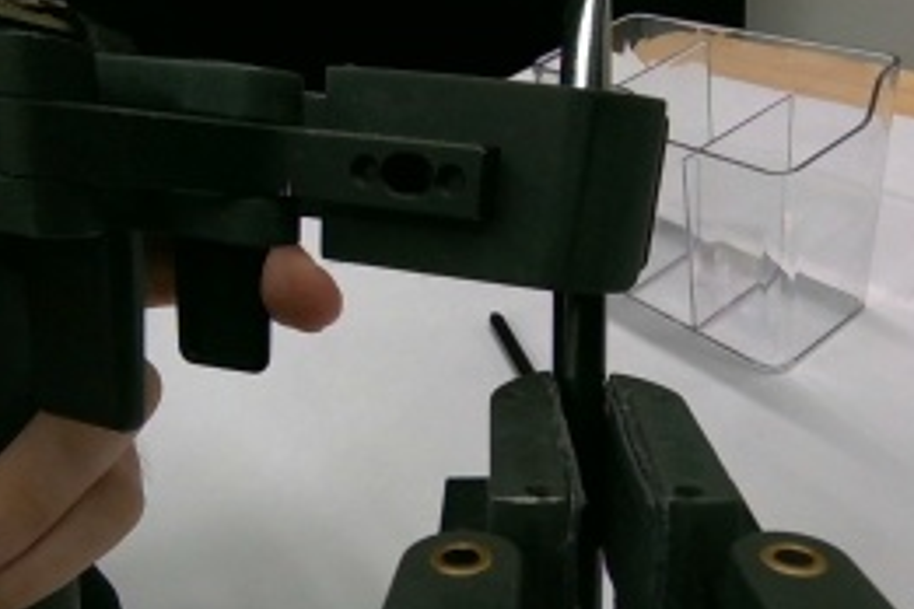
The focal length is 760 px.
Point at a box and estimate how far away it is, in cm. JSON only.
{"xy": [754, 201], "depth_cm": 25.2}
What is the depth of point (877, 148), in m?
0.26
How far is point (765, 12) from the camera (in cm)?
155.0
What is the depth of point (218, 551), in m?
0.29
